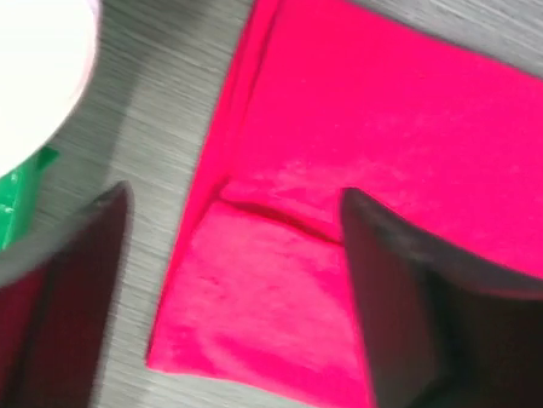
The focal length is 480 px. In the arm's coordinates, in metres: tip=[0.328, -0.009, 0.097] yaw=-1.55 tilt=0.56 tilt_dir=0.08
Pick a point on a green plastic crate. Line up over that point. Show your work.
Green plastic crate: at (10, 210)
Where the gripper would land: (246, 123)
Offset right in the image ≈ -0.087 m
Offset up in the image ≈ -0.017 m
Image right, in the arm's axes = (cos(yaw), sin(yaw)) = (cos(-1.55), sin(-1.55)) = (0.021, -1.000)
Image up, in the arm's axes = (-sin(yaw), cos(yaw)) = (1.000, 0.021)
Move = offset right * image right + offset up * image up = -0.087 * (0.021, -1.000) + (-0.017) * (1.000, 0.021) = (-0.019, 0.087) m
Target = tip + move = (0.328, -0.009) + (-0.019, 0.087) = (0.309, 0.078) m
Length of the move = sqrt((-0.019)^2 + 0.087^2) = 0.089 m
Lined up before the move (within 0.02 m)? 0.089 >= 0.02, so no
